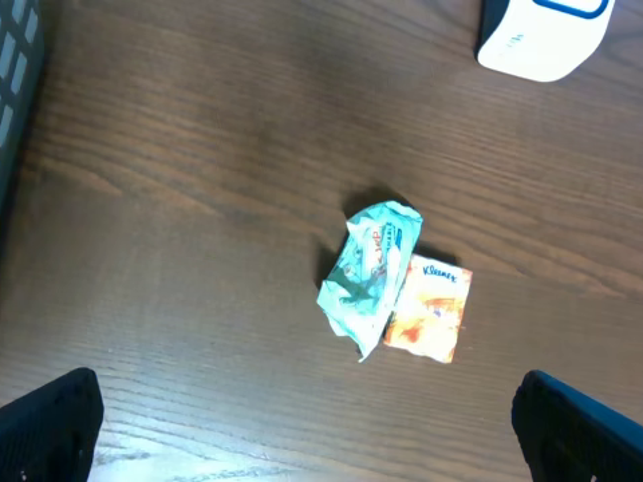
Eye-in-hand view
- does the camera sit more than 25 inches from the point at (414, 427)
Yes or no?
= No
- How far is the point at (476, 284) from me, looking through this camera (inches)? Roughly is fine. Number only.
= 15
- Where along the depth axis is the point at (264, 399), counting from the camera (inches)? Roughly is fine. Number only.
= 13
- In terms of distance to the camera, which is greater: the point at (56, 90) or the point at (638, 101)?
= point at (638, 101)
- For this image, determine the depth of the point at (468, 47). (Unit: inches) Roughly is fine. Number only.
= 16
